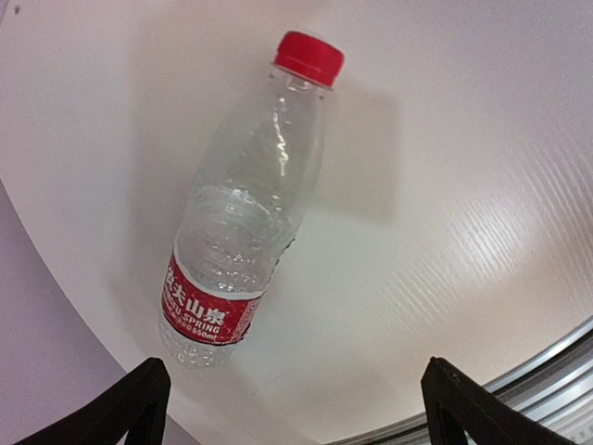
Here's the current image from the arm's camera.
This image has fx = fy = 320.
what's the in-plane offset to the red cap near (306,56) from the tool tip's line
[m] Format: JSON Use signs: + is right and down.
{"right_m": 0.005, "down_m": -0.098}
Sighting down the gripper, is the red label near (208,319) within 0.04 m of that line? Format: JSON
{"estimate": false}
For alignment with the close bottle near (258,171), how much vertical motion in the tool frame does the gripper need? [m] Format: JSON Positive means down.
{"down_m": -0.037}
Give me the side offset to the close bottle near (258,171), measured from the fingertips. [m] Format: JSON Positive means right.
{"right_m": -0.021}
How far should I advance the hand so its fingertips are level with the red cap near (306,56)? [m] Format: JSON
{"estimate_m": 0.086}
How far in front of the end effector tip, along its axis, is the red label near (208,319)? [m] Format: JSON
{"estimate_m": 0.073}
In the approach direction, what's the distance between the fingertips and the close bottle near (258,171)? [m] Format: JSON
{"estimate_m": 0.107}
